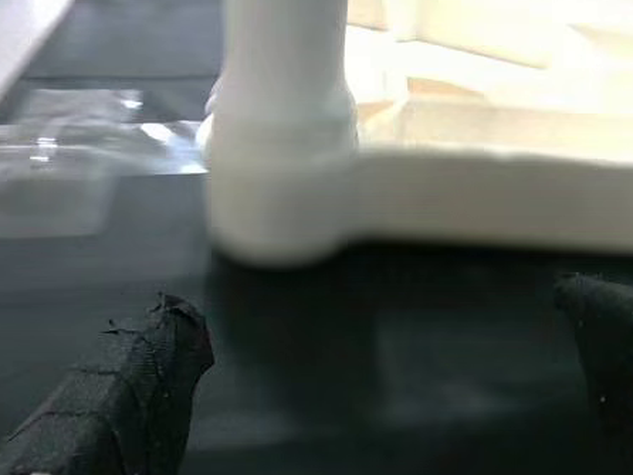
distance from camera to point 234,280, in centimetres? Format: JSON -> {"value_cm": 21.4}
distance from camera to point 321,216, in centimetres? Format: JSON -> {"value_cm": 20.6}
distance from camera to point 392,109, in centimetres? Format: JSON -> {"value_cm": 22.0}
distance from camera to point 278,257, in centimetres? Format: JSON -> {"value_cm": 21.3}
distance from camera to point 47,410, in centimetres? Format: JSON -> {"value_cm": 6.8}
